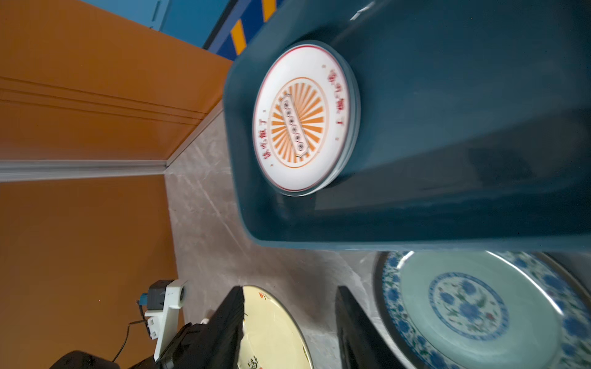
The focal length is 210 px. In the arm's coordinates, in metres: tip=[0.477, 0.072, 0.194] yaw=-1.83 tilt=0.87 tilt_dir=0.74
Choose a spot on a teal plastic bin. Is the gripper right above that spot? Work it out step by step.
Teal plastic bin: at (466, 171)
Where the gripper would land: (377, 240)
Offset right in the picture ~ 0.049 m
Offset up in the picture ~ 0.053 m
Picture right, in the arm's axes = (cos(yaw), sin(yaw)) = (cos(-1.83), sin(-1.83)) = (-0.256, -0.967)
Picture up, in the arm's axes = (-sin(yaw), cos(yaw)) = (0.967, -0.256)
Move = offset right * picture right + offset up * picture up = 0.049 * (-0.256, -0.967) + 0.053 * (0.967, -0.256) = (0.039, -0.061) m
New position = tip + move = (0.477, 0.072) + (0.039, -0.061) = (0.516, 0.011) m
Distance to move = sqrt(0.039**2 + (-0.061)**2) = 0.072 m
Lined up (within 0.02 m)? 0.072 >= 0.02, so no
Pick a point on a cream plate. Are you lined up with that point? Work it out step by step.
Cream plate: at (274, 346)
Where the gripper would land: (377, 240)
Offset right in the picture ~ -0.131 m
Offset up in the picture ~ -0.161 m
Picture right, in the arm's axes = (cos(yaw), sin(yaw)) = (cos(-1.83), sin(-1.83)) = (-0.256, -0.967)
Picture up, in the arm's axes = (-sin(yaw), cos(yaw)) = (0.967, -0.256)
Move = offset right * picture right + offset up * picture up = -0.131 * (-0.256, -0.967) + (-0.161) * (0.967, -0.256) = (-0.122, 0.168) m
New position = tip + move = (0.477, 0.072) + (-0.122, 0.168) = (0.355, 0.240) m
Distance to move = sqrt((-0.122)**2 + 0.168**2) = 0.208 m
Lined up (within 0.02 m)? 0.208 >= 0.02, so no
